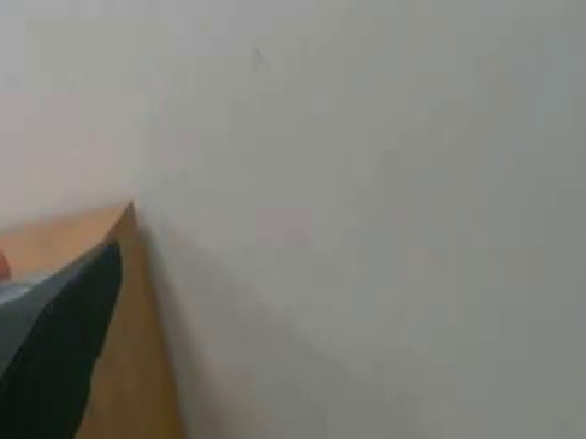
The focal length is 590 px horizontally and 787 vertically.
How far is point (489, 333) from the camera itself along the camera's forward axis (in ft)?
2.502

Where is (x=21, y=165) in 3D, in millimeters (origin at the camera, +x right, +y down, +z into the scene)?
(-335, -51, 731)

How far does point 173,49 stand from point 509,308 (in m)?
0.486

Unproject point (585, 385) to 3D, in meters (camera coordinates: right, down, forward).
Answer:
(0.391, 0.166, 0.776)

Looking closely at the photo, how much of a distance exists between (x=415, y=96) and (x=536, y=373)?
12.90 inches

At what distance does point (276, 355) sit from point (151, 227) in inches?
8.04

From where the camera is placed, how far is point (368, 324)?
0.766 meters

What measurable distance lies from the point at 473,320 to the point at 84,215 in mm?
498

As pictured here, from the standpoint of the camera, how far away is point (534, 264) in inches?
28.97

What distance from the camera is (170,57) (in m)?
0.692

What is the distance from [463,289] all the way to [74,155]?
1.653ft

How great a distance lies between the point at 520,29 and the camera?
665 millimetres

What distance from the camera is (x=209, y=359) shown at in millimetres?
788

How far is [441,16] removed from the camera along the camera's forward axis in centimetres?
66.6

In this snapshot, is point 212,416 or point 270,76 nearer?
point 270,76

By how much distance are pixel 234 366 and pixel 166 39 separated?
0.328 metres

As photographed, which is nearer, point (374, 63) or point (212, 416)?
point (374, 63)

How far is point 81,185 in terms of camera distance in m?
0.735

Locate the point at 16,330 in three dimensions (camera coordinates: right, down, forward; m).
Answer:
(-0.043, 0.013, 0.094)

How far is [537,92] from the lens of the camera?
26.84 inches

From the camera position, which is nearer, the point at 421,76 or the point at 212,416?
the point at 421,76
